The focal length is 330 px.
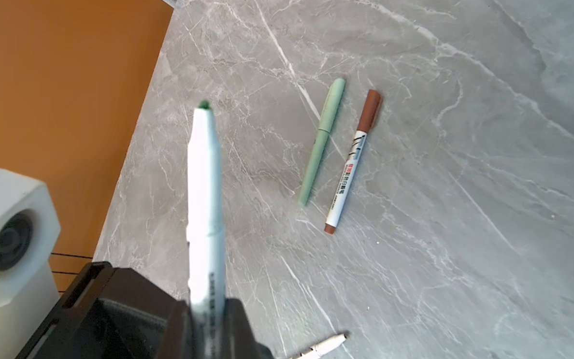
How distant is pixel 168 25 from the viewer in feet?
2.312

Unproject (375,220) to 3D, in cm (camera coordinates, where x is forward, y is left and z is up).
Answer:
(33.2, -7.5, -3.2)

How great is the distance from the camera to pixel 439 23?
33.8 cm

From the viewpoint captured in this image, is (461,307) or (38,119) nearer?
(461,307)

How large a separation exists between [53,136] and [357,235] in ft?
1.920

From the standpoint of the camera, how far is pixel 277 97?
43.0 centimetres

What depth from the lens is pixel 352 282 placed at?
1.089 feet

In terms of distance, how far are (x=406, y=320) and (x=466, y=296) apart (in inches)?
1.83

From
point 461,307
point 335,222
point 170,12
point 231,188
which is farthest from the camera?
point 170,12

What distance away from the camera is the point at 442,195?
1.010 ft

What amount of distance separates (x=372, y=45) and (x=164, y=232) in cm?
38.2

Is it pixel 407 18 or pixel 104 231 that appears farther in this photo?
pixel 104 231

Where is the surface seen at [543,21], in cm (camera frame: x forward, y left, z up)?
(29.5, -19.4, 11.8)

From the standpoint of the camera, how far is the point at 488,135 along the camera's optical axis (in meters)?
0.300

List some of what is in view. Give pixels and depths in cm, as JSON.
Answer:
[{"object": "brown-capped pen", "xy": [353, 160], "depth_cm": 34.7}, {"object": "sage-green pen", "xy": [322, 143], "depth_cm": 37.1}]

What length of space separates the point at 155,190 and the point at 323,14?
14.72 inches

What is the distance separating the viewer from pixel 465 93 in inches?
12.37

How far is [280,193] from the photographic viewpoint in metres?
0.396
